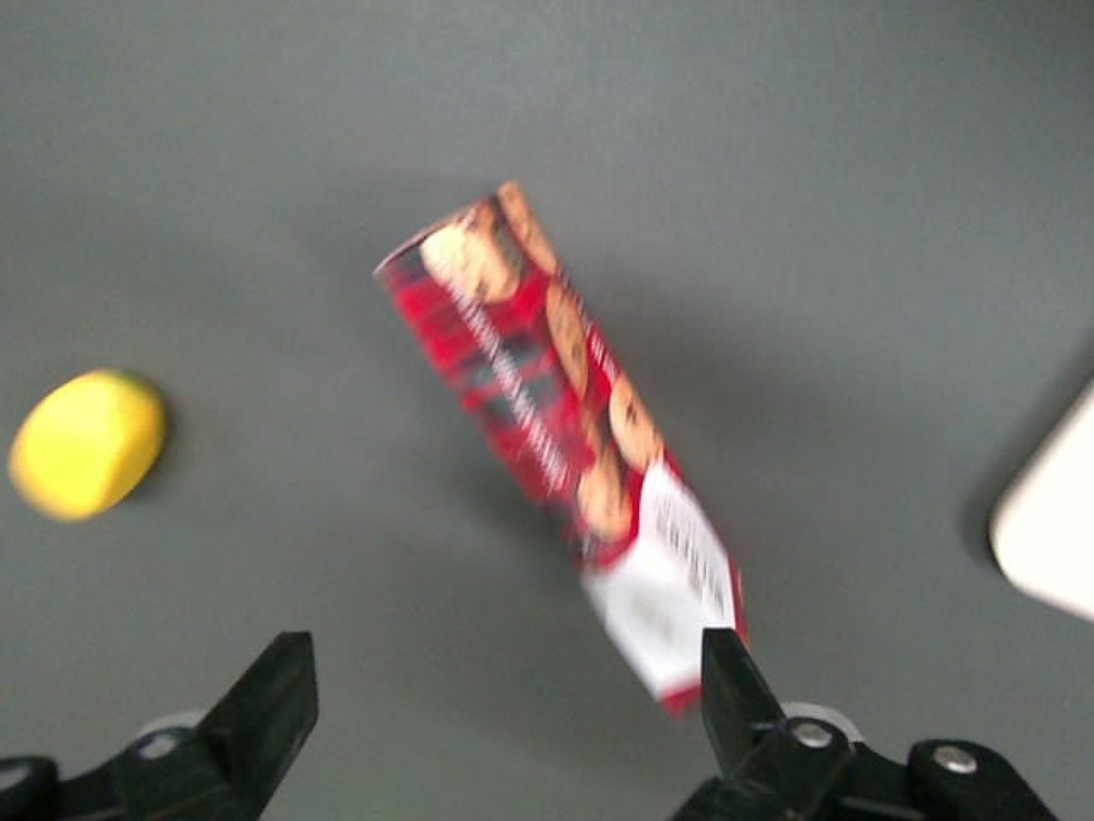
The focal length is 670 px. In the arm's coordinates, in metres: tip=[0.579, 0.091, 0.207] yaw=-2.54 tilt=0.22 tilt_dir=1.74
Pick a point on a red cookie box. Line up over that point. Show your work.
Red cookie box: at (564, 462)
Going straight down, the gripper lands at: (539, 472)
Offset right in the picture: about 0.009 m
Offset up in the picture: about 0.003 m
Picture right, in the arm's axes = (cos(yaw), sin(yaw)) = (cos(-2.54), sin(-2.54)) = (-0.824, -0.566)
Picture up, in the arm's axes = (-sin(yaw), cos(yaw)) = (0.566, -0.824)
Move = offset right * picture right + offset up * picture up = 0.009 * (-0.824, -0.566) + 0.003 * (0.566, -0.824) = (-0.006, -0.008) m
Target = tip + move = (0.579, 0.091) + (-0.006, -0.008) = (0.573, 0.083) m
Distance to move = sqrt((-0.006)^2 + (-0.008)^2) = 0.010 m
Lined up already (within 0.02 m)? 0.010 < 0.02, so yes
